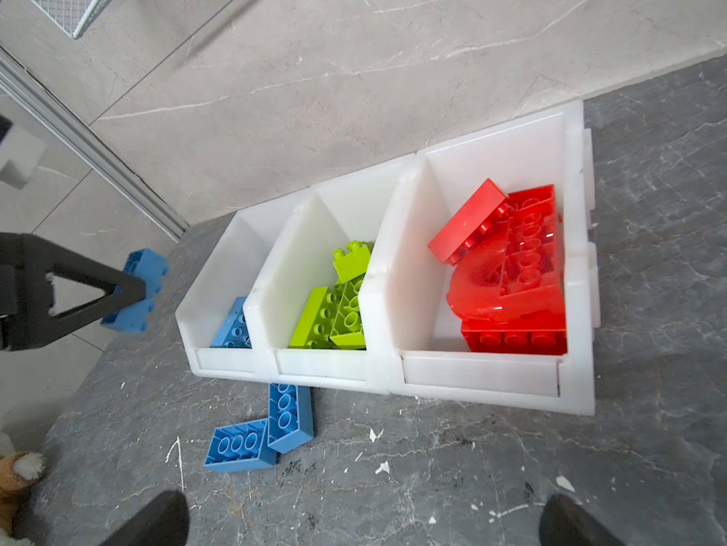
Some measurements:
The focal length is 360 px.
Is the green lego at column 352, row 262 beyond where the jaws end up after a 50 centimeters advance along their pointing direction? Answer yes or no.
no

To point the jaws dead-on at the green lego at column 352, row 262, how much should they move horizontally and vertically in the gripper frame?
0.7 centimeters left; 2.4 centimeters down

